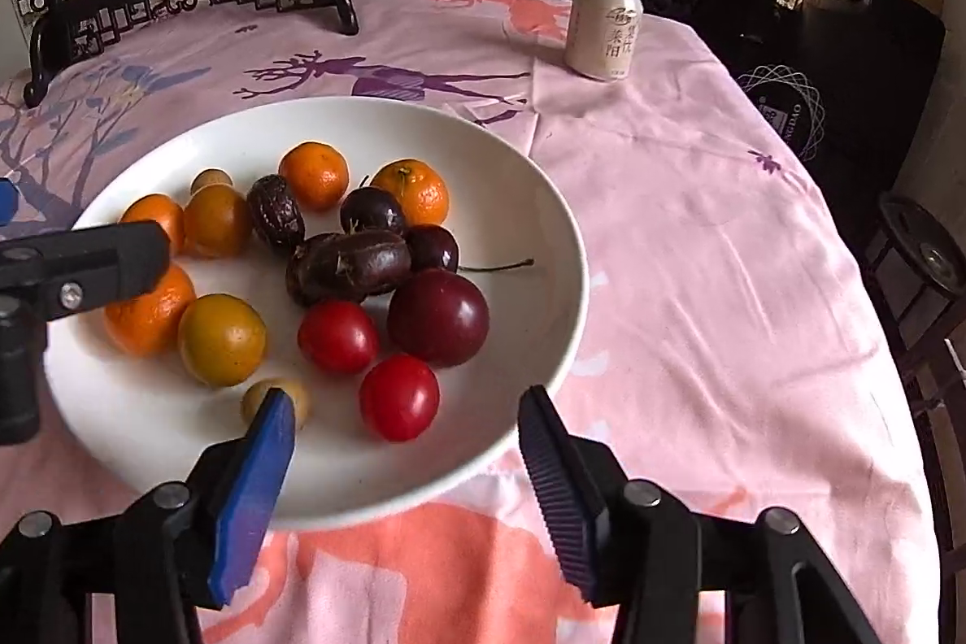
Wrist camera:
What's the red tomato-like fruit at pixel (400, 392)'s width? Something like 3.0cm.
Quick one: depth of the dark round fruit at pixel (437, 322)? 18.4cm from the camera.
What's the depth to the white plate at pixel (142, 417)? About 18.0cm.
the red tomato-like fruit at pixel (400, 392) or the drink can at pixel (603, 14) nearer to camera The closer one is the red tomato-like fruit.
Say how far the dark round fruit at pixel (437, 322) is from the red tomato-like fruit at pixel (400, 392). ~3.1cm
